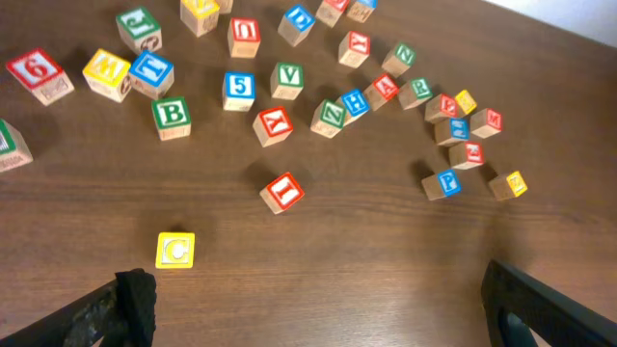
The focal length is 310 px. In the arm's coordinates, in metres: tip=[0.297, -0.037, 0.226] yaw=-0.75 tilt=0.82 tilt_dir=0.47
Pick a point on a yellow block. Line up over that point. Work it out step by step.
Yellow block: pixel (176, 242)
Going straight down, the gripper lands at: (223, 275)
Error right in the image: about -0.045 m
Error up in the image: about 0.028 m
Image right, in the arm's axes = (cos(yaw), sin(yaw)) = (cos(-0.75), sin(-0.75)) = (0.732, -0.682)
Image up, in the arm's axes = (-sin(yaw), cos(yaw)) = (0.682, 0.732)
Move = error right * image right + error up * image up = -0.045 * (0.732, -0.682) + 0.028 * (0.682, 0.732) = (-0.014, 0.051) m
Goal = tip + move = (0.297, -0.037) + (-0.014, 0.051) = (0.283, 0.014) m
Distance to move = sqrt((-0.014)^2 + 0.051^2) = 0.053 m
Already lined up (within 0.02 m)? 0.053 >= 0.02, so no
